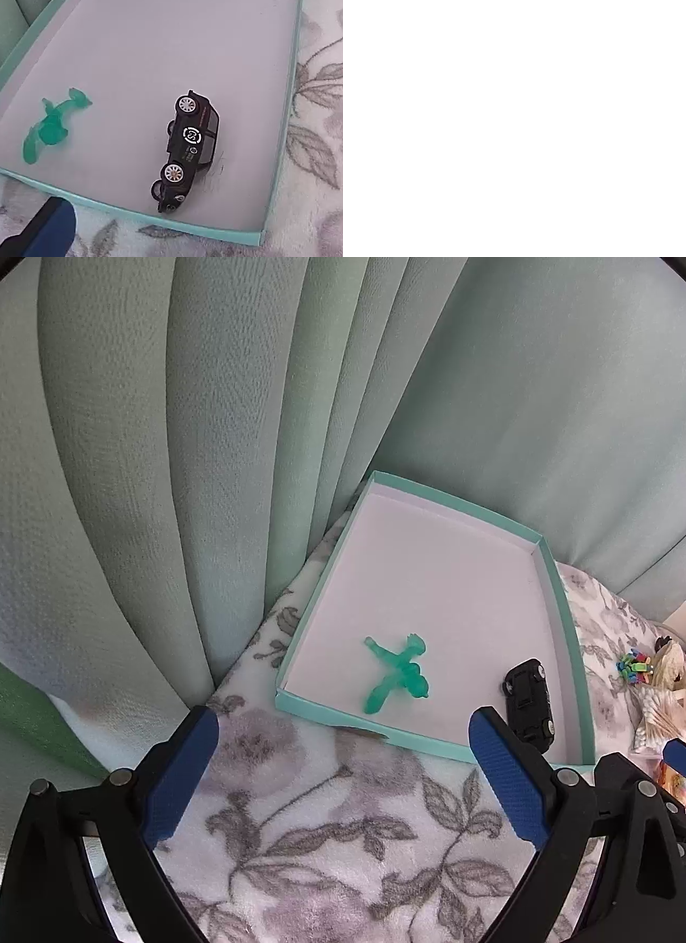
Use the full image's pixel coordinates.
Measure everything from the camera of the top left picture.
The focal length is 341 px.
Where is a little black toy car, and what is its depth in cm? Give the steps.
Position in the image: (188, 151)
Opposite edges: (166, 149), (212, 161)
Size in pixels = sqrt((212 - 166)^2 + (161 - 149)^2) = 48 px
Physical size ≈ 2.7 cm
Distance from the camera = focal length * physical size / size in pixels = 341 * 2.7 / 48 = 19.2 cm
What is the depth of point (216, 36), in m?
0.284
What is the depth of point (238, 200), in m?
0.198
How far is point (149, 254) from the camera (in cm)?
18.4
